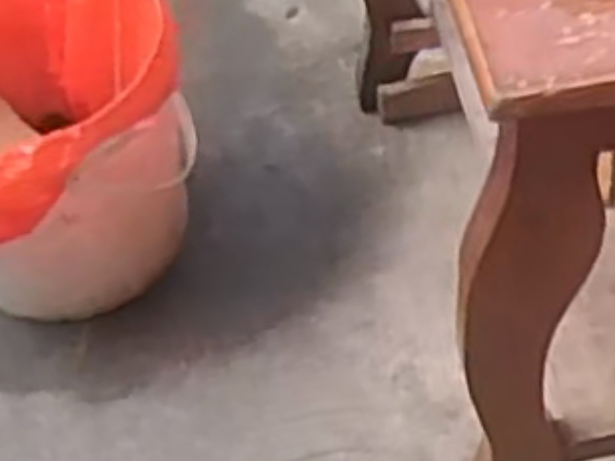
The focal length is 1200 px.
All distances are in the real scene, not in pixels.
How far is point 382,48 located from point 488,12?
0.588 meters

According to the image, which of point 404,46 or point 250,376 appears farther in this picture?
point 404,46

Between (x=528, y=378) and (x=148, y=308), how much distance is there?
44.9 cm

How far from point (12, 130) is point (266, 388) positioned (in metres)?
0.343

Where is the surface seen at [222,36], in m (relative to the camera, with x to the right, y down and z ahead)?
(-0.092, -0.211, 1.330)

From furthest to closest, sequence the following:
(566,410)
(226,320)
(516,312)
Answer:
(226,320)
(566,410)
(516,312)

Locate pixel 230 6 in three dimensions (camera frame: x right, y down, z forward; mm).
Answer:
(-85, -249, 1359)

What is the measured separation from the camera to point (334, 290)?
3.629 feet

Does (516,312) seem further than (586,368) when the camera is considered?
No

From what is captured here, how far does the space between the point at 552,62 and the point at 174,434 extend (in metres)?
0.566

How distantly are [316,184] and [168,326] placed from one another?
20.8cm

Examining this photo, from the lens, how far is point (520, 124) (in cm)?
57.3

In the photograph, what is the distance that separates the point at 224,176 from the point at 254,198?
0.040 metres

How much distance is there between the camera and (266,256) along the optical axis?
1.140 metres

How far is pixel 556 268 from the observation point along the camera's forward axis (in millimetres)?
682

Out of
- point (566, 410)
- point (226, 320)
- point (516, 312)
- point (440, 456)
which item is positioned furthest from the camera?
point (226, 320)

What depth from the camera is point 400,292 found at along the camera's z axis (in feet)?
3.600

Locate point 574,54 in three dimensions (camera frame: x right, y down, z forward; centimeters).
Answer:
(12.7, -8.4, 56.8)

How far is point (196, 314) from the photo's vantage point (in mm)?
1106

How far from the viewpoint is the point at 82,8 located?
1.080 metres

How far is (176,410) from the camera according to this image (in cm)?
103.4

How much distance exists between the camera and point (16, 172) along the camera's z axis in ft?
3.012
